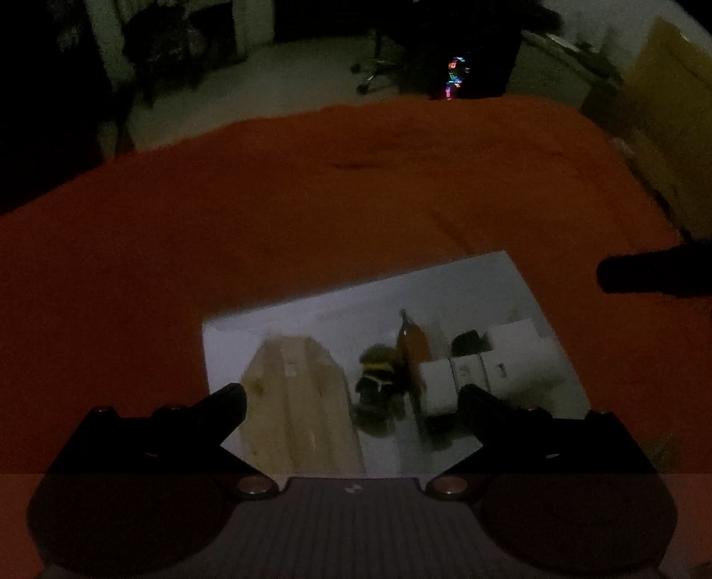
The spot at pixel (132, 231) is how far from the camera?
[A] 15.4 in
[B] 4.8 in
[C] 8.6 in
A
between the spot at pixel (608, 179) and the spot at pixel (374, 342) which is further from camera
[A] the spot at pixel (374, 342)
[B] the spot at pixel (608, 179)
B
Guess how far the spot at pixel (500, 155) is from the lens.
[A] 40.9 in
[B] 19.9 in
B
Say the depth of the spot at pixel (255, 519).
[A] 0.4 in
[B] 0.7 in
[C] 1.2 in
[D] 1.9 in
D
